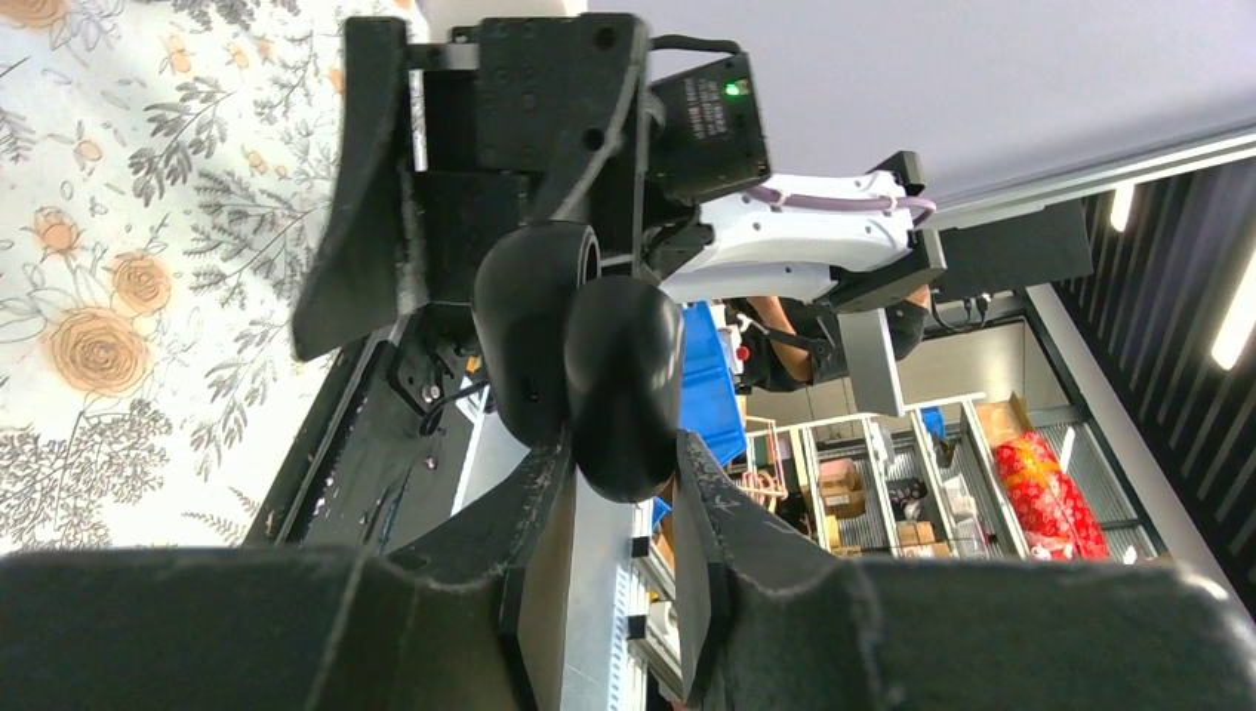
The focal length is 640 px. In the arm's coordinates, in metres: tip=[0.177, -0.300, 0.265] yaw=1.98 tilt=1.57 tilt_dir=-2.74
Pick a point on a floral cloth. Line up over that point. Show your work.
Floral cloth: at (172, 97)
Where the gripper would land: left of the image
Offset right in the image ≈ -0.051 m, after correcting for the viewing angle (in raw pixels, the point is right of the landing spot)
Offset up in the image ≈ 0.251 m
Image right, in the arm's axes = (cos(yaw), sin(yaw)) = (cos(1.98), sin(1.98)) = (-0.398, 0.917)
Image up, in the arm's axes = (-sin(yaw), cos(yaw)) = (-0.917, -0.398)
Move = offset right × image right + offset up × image up = -0.051 × (-0.398, 0.917) + 0.251 × (-0.917, -0.398) = (-0.210, -0.147) m
Target = tip + move = (0.177, -0.300) + (-0.210, -0.147) = (-0.033, -0.447) m
Length of the move = √((-0.210)² + (-0.147)²) = 0.256 m
Already lined up (within 0.02 m)? 0.256 ≥ 0.02, so no
